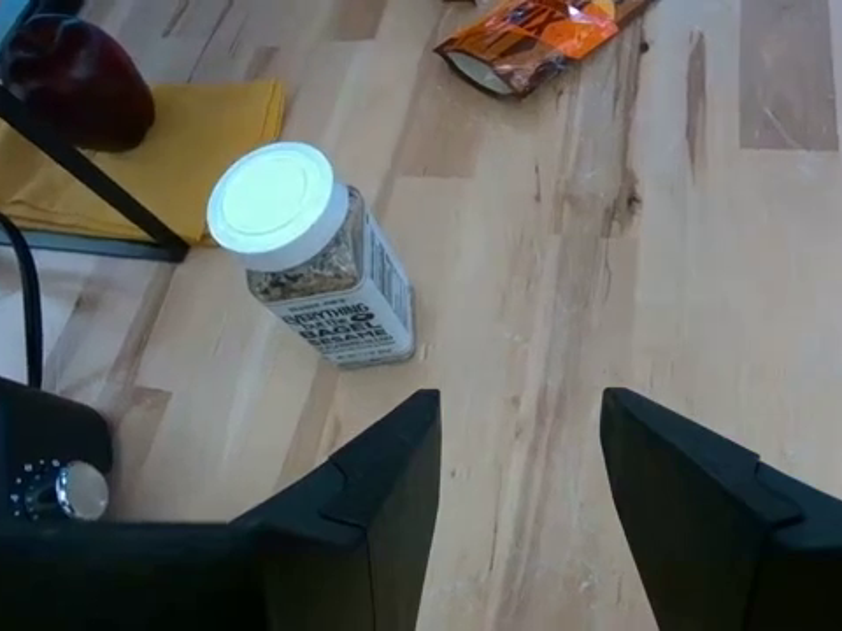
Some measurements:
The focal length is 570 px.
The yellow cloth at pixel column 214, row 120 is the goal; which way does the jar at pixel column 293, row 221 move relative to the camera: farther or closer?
farther
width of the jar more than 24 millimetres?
Yes
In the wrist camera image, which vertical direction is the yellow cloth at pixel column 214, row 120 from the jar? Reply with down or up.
up
